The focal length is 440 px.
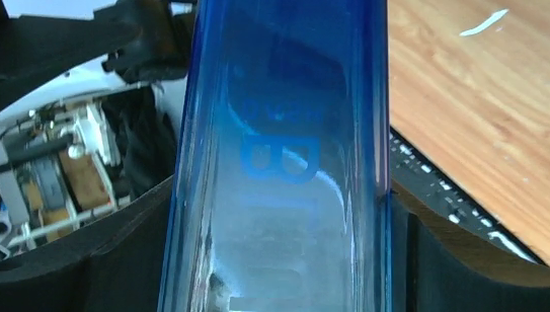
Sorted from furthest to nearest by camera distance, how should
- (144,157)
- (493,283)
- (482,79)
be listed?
(144,157) → (482,79) → (493,283)

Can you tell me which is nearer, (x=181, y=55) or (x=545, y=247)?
(x=545, y=247)

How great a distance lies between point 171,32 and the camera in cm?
45.8

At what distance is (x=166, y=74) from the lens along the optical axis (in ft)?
1.527

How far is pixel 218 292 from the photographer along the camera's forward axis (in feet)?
0.367

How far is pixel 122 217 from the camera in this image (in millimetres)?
104

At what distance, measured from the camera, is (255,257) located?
0.373 feet

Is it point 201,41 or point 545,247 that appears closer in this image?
point 201,41

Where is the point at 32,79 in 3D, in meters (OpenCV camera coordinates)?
(-0.122, -0.039, 0.225)

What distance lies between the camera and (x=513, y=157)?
0.265 metres

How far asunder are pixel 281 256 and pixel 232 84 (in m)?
0.049

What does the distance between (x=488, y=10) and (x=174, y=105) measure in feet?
2.112

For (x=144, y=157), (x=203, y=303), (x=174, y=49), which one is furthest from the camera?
(x=144, y=157)

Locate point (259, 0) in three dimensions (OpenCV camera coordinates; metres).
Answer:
(-0.004, -0.047, 0.128)

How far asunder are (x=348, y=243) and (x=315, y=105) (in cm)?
3.8

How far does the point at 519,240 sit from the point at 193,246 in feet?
0.820

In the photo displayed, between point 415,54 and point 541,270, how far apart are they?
0.263 metres

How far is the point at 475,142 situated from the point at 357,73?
197 mm

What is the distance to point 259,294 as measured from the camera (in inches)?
4.39

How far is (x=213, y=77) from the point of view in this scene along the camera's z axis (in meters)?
0.124

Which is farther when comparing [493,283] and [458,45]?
[458,45]

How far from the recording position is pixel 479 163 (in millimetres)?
288

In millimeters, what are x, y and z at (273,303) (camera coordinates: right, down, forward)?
(0, 36, 111)
